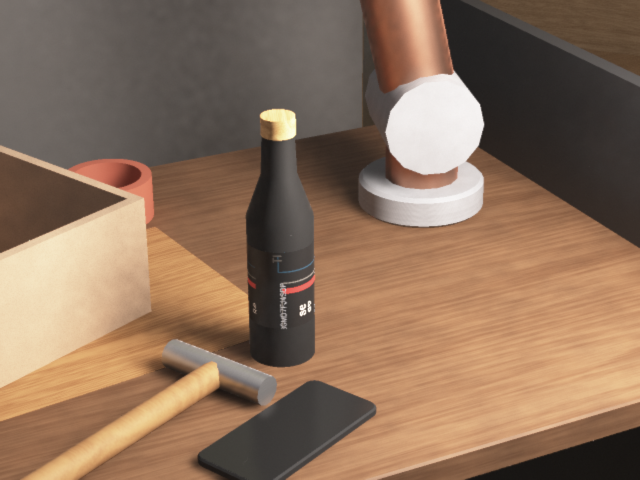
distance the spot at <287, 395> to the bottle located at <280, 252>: 0.12 meters
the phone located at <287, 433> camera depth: 1.22 meters
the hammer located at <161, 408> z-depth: 1.23 meters
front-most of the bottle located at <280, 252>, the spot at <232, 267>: The bottle located at <280, 252>
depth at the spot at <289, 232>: 1.27 meters
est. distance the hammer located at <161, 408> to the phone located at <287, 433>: 0.11 meters
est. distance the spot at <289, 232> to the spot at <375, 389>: 0.16 meters
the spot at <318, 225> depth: 1.60 meters
